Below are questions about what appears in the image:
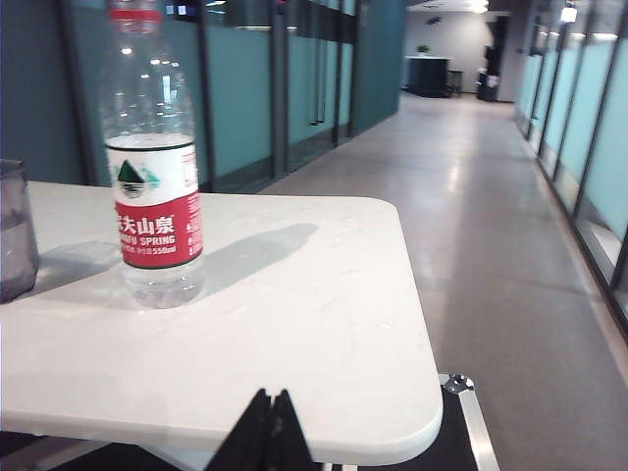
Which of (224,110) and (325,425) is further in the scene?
(224,110)

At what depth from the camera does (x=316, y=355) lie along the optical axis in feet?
1.001

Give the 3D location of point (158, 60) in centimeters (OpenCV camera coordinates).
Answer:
(-10.9, -11.7, 30.3)

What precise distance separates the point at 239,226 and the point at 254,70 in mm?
2972

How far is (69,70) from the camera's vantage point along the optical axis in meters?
1.778

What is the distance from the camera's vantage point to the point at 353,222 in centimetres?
56.1

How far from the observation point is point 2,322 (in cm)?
33.0

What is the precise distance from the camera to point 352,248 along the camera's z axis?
48.2 cm

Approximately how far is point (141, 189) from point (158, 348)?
11.0 centimetres

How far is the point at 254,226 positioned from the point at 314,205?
114mm

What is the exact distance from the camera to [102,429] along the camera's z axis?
24.2cm

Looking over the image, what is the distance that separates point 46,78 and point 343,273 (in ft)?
5.795

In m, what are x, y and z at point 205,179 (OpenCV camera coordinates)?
(-0.724, -0.350, 2.836)

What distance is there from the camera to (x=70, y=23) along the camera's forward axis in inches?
68.48

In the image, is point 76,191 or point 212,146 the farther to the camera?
point 212,146

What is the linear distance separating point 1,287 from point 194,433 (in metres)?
0.218

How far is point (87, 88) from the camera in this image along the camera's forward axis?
187.6cm

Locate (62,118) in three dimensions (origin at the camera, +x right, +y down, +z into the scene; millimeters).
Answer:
(-1022, -460, 1782)

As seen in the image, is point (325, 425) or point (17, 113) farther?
point (17, 113)

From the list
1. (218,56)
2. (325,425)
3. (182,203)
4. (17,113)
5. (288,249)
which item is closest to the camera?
(325,425)

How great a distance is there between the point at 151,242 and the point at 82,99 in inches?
72.30

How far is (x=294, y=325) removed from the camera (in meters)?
0.338

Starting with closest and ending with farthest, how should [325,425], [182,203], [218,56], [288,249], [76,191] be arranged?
[325,425], [182,203], [288,249], [76,191], [218,56]
